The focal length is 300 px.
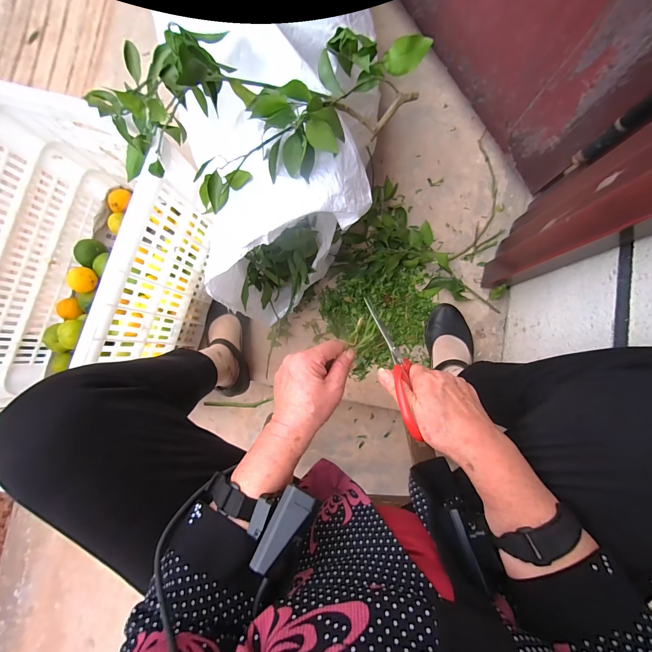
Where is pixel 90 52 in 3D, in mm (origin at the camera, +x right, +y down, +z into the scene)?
(-639, -741, 824)

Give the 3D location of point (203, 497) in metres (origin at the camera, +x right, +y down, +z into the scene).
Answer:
(-0.121, 0.169, 0.299)

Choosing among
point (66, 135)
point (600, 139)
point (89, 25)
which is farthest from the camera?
point (89, 25)

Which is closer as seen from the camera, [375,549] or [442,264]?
[375,549]

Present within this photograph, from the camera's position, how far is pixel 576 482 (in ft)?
0.90

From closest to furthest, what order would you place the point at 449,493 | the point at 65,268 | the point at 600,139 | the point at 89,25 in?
the point at 449,493 < the point at 600,139 < the point at 65,268 < the point at 89,25

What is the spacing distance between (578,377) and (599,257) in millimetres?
239

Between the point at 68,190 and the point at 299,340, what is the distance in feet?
1.93

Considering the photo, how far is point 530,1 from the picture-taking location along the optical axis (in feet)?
1.49

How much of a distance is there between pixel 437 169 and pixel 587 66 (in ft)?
0.93

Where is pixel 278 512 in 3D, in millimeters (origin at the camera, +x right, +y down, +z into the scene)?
(-42, 164, 268)

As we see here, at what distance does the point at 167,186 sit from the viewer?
18.96 inches

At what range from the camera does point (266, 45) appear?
40.5 cm

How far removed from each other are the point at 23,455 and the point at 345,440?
634 mm

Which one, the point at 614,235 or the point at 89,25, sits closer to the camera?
the point at 614,235

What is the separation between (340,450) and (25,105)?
88.0 cm

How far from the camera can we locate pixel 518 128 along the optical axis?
587 millimetres

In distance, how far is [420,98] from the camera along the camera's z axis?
716 mm

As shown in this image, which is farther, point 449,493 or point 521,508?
point 449,493

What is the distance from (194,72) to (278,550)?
483 mm

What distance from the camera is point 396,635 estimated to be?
7.48 inches

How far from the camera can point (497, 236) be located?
68.1 cm

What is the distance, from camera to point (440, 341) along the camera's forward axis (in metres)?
0.62
